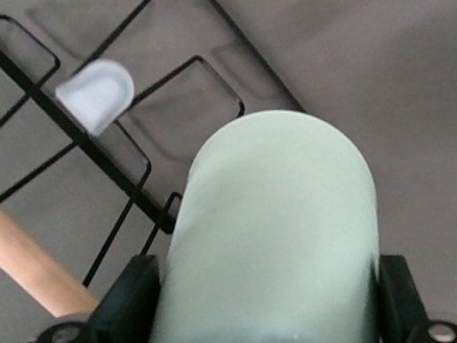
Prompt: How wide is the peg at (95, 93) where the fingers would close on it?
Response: Something like 25 millimetres.

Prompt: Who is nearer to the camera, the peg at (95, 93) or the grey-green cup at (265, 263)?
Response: The grey-green cup is nearer the lens.

